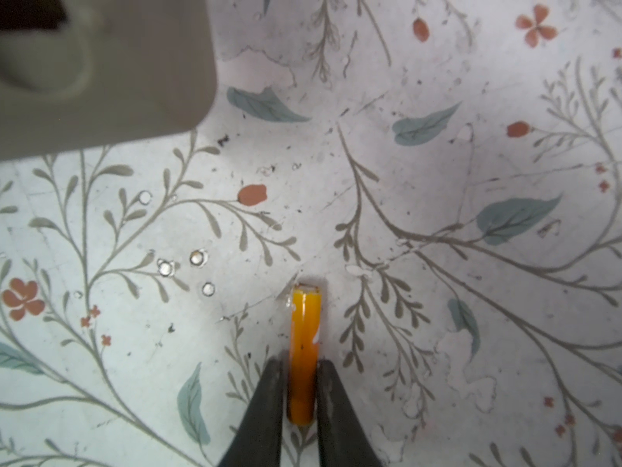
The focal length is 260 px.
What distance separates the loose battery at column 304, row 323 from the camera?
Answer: I'd estimate 3.6 inches.
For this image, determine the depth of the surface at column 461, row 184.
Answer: 3.9 inches from the camera.
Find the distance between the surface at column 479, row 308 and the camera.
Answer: Maybe 3.9 inches.
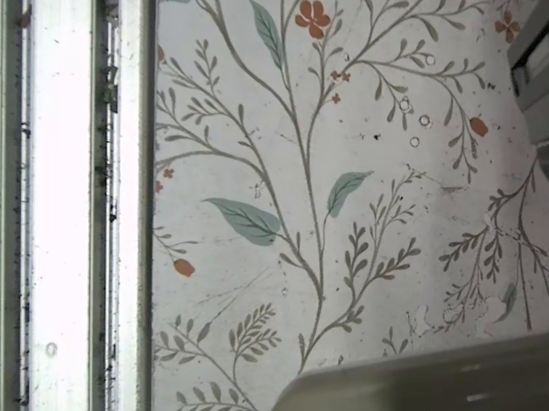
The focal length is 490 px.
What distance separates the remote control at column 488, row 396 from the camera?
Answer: I'd estimate 3.4 inches.
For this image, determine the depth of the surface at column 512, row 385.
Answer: 3.3 inches from the camera.
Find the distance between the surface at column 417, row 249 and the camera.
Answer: Maybe 9.4 inches.
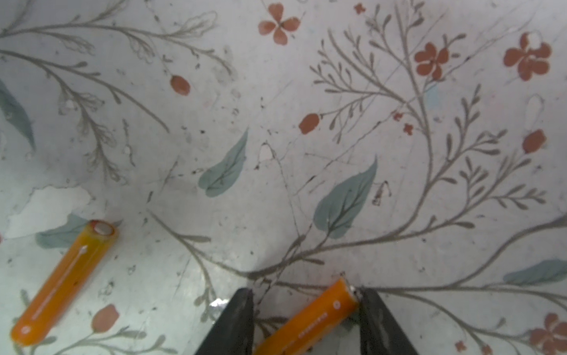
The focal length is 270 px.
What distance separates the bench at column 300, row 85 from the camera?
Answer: I'd estimate 3.8 inches.
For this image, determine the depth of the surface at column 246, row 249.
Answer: 4.0 inches from the camera.
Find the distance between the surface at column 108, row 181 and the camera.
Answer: Maybe 4.2 inches.
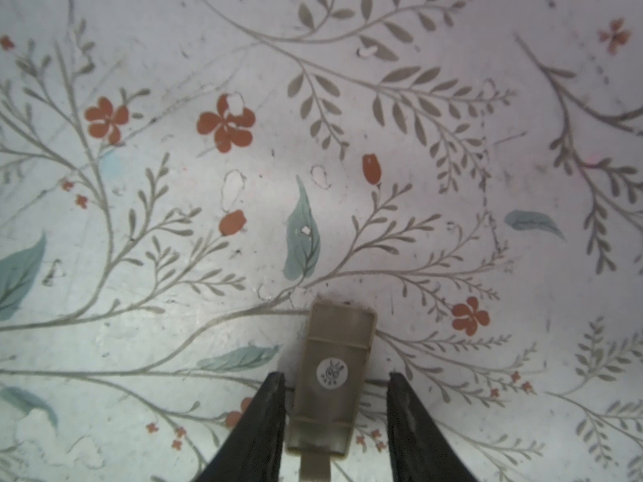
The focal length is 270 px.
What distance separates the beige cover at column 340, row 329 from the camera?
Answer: I'd estimate 3.8 inches.
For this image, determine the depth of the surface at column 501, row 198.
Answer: 3.6 inches from the camera.
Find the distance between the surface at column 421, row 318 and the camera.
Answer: Maybe 3.9 inches.
